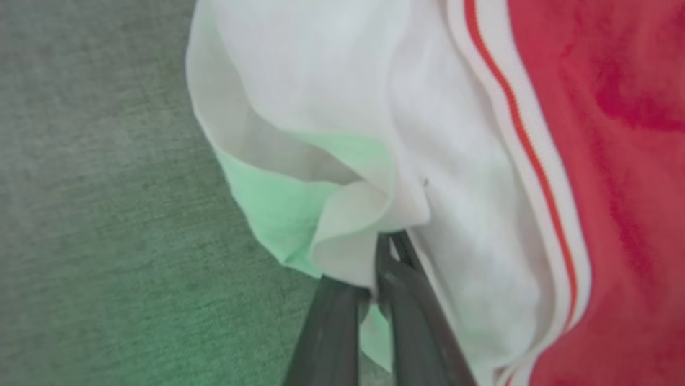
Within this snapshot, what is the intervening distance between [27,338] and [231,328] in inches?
2.18

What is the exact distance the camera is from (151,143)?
103 mm

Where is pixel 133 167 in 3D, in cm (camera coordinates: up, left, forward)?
(0.7, 5.8, 10.3)

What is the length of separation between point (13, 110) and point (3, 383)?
0.077 metres

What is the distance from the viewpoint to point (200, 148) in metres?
0.104

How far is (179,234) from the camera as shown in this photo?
0.106m

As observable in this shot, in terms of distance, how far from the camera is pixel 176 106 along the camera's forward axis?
10.2cm

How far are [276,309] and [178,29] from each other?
0.086 meters

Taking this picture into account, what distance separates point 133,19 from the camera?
99mm

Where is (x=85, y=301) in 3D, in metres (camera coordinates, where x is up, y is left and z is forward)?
(-0.030, 0.071, 0.106)

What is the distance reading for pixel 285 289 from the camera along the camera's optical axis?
0.364 feet

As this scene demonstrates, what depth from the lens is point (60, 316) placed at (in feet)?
0.348

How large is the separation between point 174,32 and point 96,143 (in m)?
0.037

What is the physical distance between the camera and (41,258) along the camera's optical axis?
0.104 meters

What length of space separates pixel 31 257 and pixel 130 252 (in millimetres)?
26

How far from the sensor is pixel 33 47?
0.321 ft

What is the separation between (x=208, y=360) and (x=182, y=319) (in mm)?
15

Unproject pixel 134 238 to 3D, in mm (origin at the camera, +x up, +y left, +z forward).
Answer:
(-12, 58, 105)
